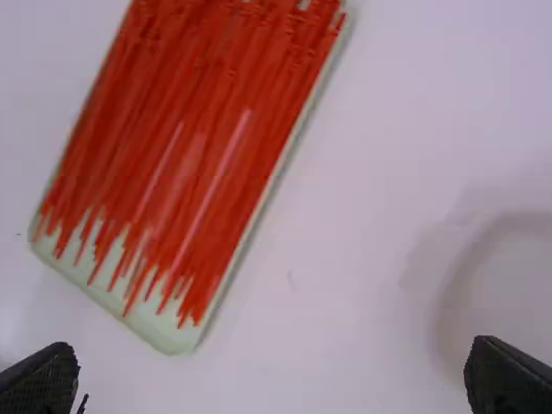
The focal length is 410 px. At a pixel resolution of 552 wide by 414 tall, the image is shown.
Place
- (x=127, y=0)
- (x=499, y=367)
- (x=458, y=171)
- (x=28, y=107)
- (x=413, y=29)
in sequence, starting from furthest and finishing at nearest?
(x=28, y=107) > (x=127, y=0) > (x=413, y=29) > (x=458, y=171) > (x=499, y=367)

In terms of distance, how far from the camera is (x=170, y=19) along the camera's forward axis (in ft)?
1.448

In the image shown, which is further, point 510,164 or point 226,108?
point 226,108

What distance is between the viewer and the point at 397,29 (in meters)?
0.353

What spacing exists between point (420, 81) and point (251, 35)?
170mm

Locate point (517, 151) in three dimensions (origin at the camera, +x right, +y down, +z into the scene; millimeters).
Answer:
(179, -41, 302)

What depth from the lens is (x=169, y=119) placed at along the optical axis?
0.424m

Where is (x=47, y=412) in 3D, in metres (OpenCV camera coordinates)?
(-0.047, 0.042, 0.081)

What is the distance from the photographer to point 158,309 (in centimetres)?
39.2

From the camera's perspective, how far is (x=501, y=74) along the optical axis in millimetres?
315

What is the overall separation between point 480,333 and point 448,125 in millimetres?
160

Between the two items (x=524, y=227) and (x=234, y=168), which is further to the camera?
(x=234, y=168)

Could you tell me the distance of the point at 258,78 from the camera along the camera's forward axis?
0.388 m

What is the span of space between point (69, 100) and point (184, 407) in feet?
1.235

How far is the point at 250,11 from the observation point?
40.5cm

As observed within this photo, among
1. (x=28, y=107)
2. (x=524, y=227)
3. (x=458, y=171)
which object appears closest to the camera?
(x=524, y=227)

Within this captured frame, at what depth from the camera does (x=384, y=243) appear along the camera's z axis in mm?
327

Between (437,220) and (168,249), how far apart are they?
24.8 cm

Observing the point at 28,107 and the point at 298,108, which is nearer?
the point at 298,108

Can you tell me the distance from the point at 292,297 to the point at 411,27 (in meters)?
0.252

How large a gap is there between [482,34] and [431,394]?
282 millimetres

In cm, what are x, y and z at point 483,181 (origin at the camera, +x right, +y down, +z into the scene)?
(15.6, -1.9, 30.7)

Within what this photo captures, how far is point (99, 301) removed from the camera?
42.3 cm
